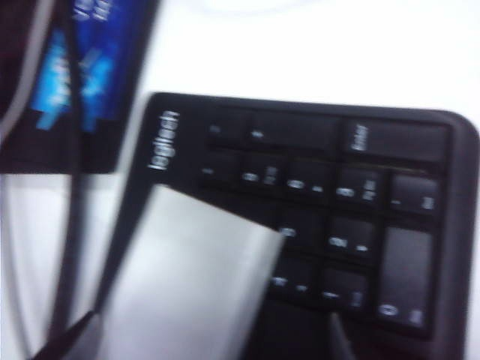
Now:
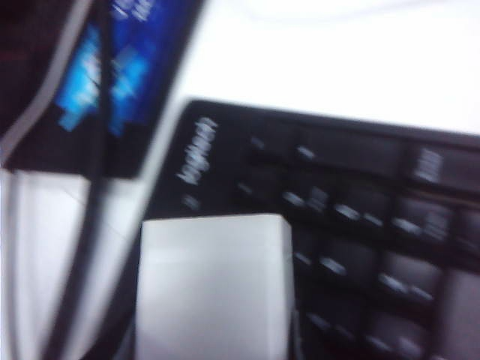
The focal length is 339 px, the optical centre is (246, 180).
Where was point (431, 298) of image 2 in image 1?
[370, 252]
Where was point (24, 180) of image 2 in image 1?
[12, 181]
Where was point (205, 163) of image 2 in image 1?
[171, 150]
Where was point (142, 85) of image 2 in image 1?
[109, 83]
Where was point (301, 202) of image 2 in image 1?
[257, 179]
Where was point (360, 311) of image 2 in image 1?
[311, 268]
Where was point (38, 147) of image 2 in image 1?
[20, 150]
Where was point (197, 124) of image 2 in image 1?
[162, 116]
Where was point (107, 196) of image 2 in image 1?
[89, 190]
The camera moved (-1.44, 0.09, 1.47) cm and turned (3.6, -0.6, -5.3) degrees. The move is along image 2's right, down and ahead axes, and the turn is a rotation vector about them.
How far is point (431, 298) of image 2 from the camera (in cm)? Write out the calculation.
Same point in image 1: (370, 252)
Lens distortion: small
Corrected for the turn = (370, 252) rotated by (-3.6, 0.6, 5.3) degrees = (368, 287)
Shift in x = 368 - 431 = -63 px
Pixels from centre = 368 - 246 = 122 px
Depth = (focal length · move right - pixels from centre · move ahead) / shift = (339 · (-1.44) - 122 · 1.47) / (-63) = (-488.16 - 179.34) / (-63) = -667.5 / (-63) = 10.6 cm
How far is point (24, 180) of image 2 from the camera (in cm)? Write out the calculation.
Same point in image 1: (12, 181)
Lens distortion: small
Corrected for the turn = (12, 181) rotated by (-3.6, 0.6, 5.3) degrees = (17, 181)
Shift in x = 17 - 24 = -7 px, too small to triangulate
Depth by eye ≈ 19.1 cm
